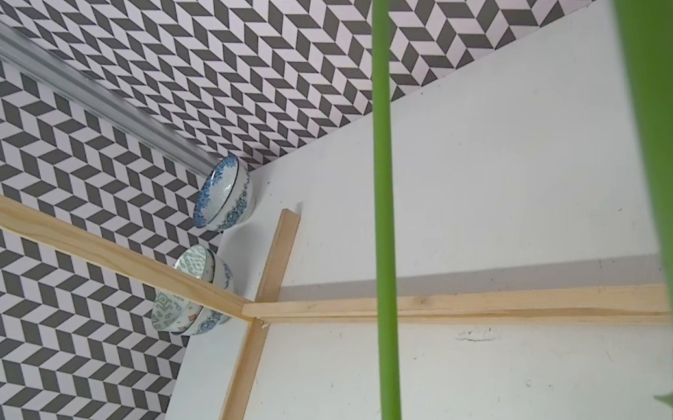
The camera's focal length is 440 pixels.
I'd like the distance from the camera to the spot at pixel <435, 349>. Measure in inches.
13.1 inches
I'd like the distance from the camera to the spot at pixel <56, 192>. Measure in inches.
24.4 inches
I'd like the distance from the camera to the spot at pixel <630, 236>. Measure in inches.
10.6 inches
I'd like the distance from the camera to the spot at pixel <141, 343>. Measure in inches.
25.6 inches
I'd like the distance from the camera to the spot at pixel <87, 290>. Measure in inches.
24.3 inches
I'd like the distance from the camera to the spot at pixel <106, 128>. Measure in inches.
26.7 inches
